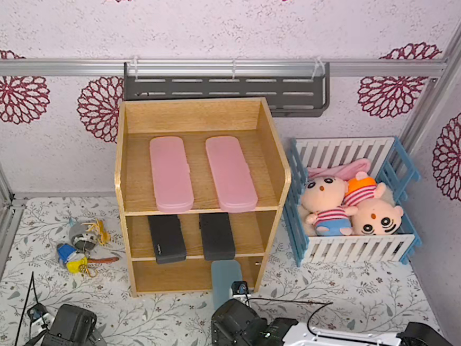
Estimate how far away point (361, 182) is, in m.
1.056
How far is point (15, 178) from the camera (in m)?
1.231
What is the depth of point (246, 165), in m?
0.827
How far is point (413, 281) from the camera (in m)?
1.037
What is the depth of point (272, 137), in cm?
78.8
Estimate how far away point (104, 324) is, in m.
0.960
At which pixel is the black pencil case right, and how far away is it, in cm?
(219, 224), 92.5 cm
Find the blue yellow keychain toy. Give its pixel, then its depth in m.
(76, 262), 1.032 m
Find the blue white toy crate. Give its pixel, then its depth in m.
(393, 166), 1.154 m
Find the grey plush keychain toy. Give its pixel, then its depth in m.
(82, 240), 1.057 m
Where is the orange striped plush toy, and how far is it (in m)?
(372, 212), 1.015 m
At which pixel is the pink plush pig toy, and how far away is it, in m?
(323, 192), 1.031 m
